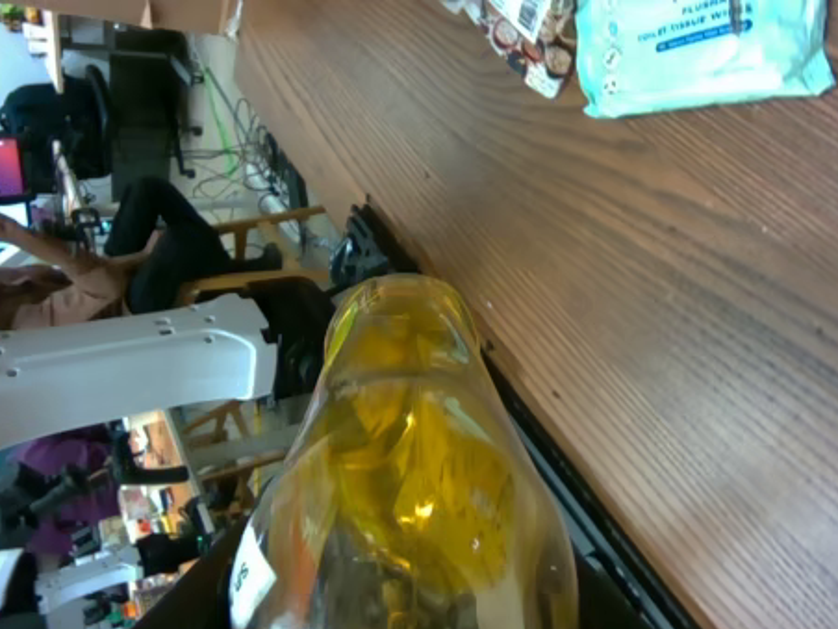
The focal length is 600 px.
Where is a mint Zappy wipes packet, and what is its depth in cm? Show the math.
Position in the image: (673, 54)
Edges: (579, 59), (825, 59)
Span in the image = 825 - 579 = 246 px
Physical span ≈ 12.4 cm
Depth = focal length * physical span / span in the image = 600 * 12.4 / 246 = 30.2 cm
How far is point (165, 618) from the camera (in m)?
0.072
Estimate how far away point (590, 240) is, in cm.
38.6
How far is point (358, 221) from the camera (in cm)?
59.4
